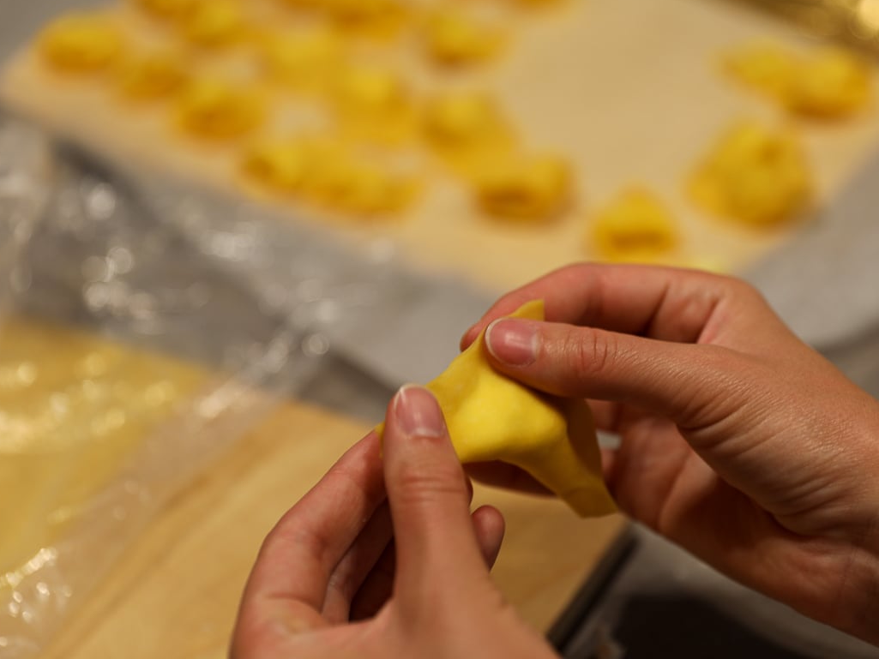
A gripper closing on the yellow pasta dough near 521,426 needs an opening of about 5.4 cm.
